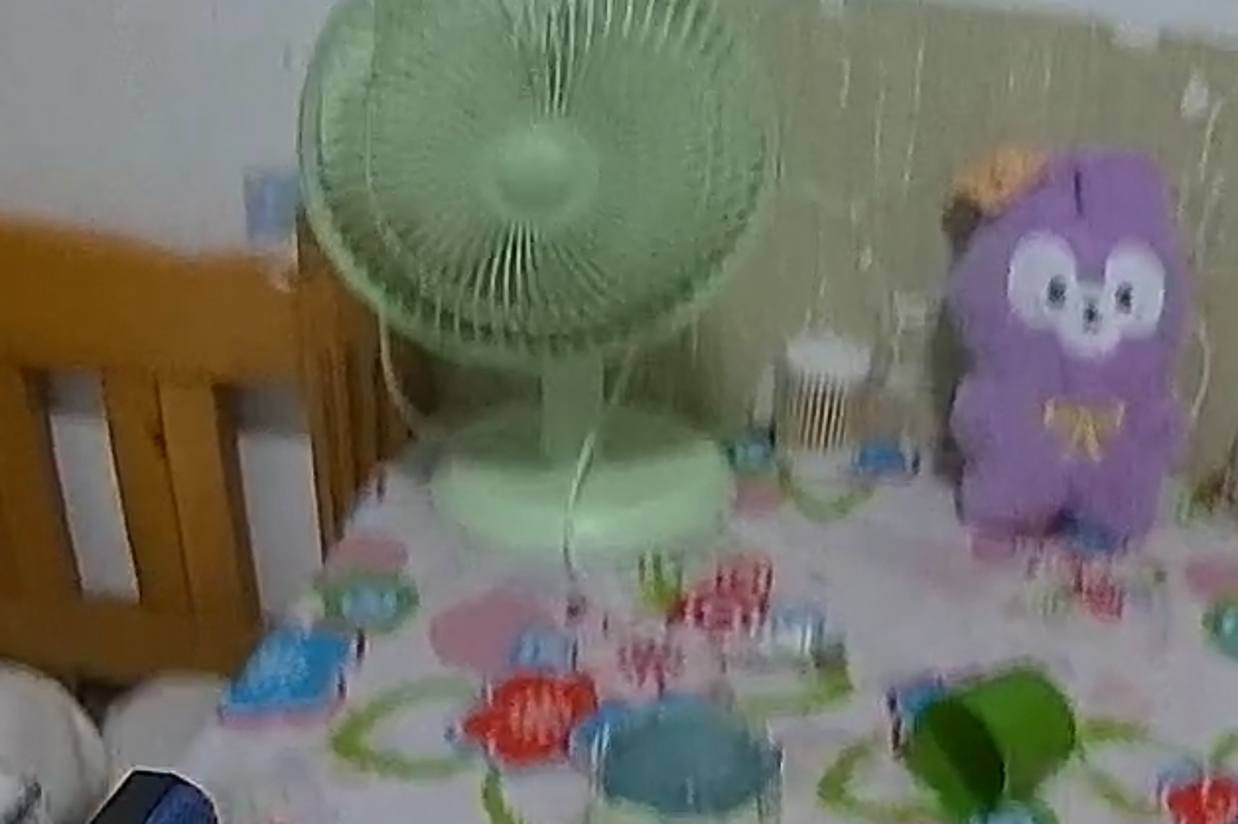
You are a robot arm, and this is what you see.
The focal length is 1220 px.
Splitting the image down the middle and listing items per half, on which half's list, left or right, does the purple plush toy not appear? -> left
Taking horizontal pixel position as a number rising toward the right, does the purple plush toy score lower than the green desk fan? -> no
Pushing the green cup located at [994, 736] from its left side in the image, would it travel toward the middle or the edge of the photo? -> the edge
If I put my fingers on the left side of the green desk fan, from the camera's view, are they between the green desk fan and the green cup? -> no
If the items were numbered upward starting from the bottom of the picture, which of the green cup or the purple plush toy gets the larger number? -> the purple plush toy
If the robot must leave behind whichever item appears nearer the bottom of the photo, which of the purple plush toy or the green desk fan does it take? -> the green desk fan
